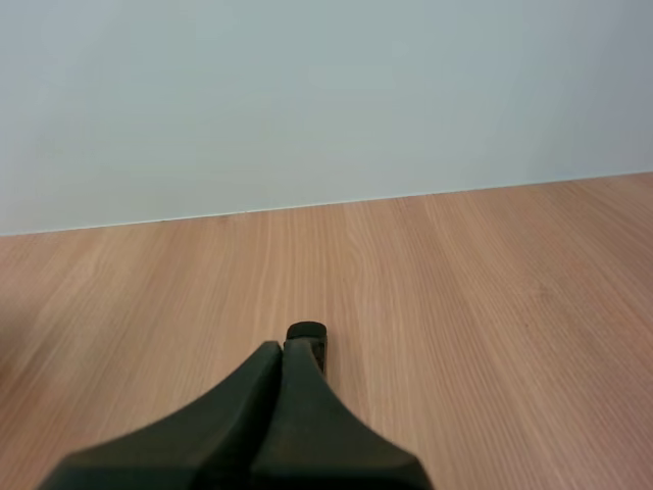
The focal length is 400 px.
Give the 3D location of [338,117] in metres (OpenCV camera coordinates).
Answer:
(0.009, -0.126, 0.379)

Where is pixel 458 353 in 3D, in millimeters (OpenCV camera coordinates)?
(86, 70, 262)

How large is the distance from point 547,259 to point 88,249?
0.439 m

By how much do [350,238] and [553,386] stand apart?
8.19 inches

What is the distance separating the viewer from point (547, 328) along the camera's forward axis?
0.893 ft

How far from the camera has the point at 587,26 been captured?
0.341 metres

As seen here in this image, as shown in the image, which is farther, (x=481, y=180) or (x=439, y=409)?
(x=481, y=180)

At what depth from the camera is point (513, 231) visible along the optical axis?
368 millimetres

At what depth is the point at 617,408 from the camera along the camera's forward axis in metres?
0.221

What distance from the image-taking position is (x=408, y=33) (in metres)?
0.337

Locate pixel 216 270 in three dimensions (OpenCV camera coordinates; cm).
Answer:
(-10.2, 1.9, 36.0)

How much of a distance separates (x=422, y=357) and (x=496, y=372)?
0.150ft

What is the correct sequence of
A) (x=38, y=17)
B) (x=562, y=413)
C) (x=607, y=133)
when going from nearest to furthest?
(x=562, y=413) → (x=38, y=17) → (x=607, y=133)

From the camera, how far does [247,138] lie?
38.6 centimetres

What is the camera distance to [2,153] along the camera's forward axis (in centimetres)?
38.5

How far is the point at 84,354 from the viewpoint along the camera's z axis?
0.950ft

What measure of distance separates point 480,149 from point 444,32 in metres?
0.122

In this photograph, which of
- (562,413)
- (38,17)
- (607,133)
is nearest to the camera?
(562,413)

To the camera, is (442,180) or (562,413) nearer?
(562,413)

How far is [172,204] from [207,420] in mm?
399

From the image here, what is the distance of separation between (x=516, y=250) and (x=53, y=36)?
43.1 centimetres

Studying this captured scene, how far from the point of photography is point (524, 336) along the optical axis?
268mm

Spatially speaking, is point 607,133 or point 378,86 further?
point 607,133
